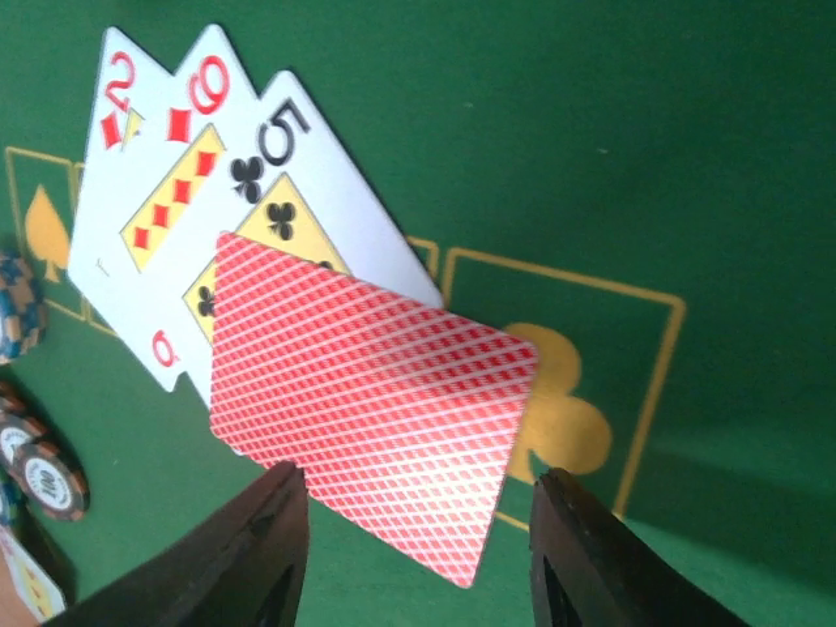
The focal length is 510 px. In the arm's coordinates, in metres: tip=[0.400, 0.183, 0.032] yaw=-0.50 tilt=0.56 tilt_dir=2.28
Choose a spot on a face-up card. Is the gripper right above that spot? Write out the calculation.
Face-up card: at (285, 188)
Going straight down, the gripper lands at: (463, 454)
Error right in the picture ≈ -0.047 m
Error up in the picture ≈ 0.054 m
Picture right, in the arm's axes = (cos(yaw), sin(yaw)) = (cos(-0.50), sin(-0.50)) = (0.878, -0.479)
Picture up, in the arm's axes = (-sin(yaw), cos(yaw)) = (0.479, 0.878)
Move = error right × picture right + error up × picture up = -0.047 × (0.878, -0.479) + 0.054 × (0.479, 0.878) = (-0.015, 0.070) m
Target = tip + move = (0.400, 0.183) + (-0.015, 0.070) = (0.385, 0.253) m
Distance to move = √((-0.015)² + 0.070²) = 0.072 m
Lined up (within 0.02 m)? 0.072 ≥ 0.02, so no
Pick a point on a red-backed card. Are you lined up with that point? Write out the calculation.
Red-backed card: at (387, 392)
Going straight down, the gripper lands at: (463, 454)
Error right in the picture ≈ -0.019 m
Error up in the picture ≈ 0.010 m
Picture right, in the arm's axes = (cos(yaw), sin(yaw)) = (cos(-0.50), sin(-0.50)) = (0.878, -0.479)
Picture up, in the arm's axes = (-sin(yaw), cos(yaw)) = (0.479, 0.878)
Move = error right × picture right + error up × picture up = -0.019 × (0.878, -0.479) + 0.010 × (0.479, 0.878) = (-0.012, 0.018) m
Target = tip + move = (0.400, 0.183) + (-0.012, 0.018) = (0.388, 0.201) m
Distance to move = √((-0.012)² + 0.018²) = 0.022 m
Lined up (within 0.02 m)? 0.022 ≥ 0.02, so no
